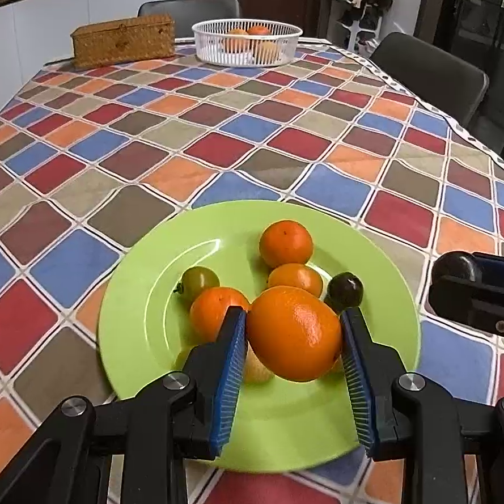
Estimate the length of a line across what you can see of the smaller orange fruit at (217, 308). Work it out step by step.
Actual size ≈ 3.6 cm
Edge pixels: (193, 329), (237, 291)
Size in the image = sqrt((237 - 193)^2 + (329 - 291)^2) = 58 px
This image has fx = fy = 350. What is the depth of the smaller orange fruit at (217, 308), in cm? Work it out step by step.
Distance from the camera = focal length * actual size / size in the image = 350 * 3.6 / 58 = 21.7 cm
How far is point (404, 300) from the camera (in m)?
0.244
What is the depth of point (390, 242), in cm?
31.9
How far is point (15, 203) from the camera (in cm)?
30.0
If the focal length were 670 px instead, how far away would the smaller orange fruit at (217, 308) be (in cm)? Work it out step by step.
Distance from the camera = focal length * actual size / size in the image = 670 * 3.6 / 58 = 41.6 cm
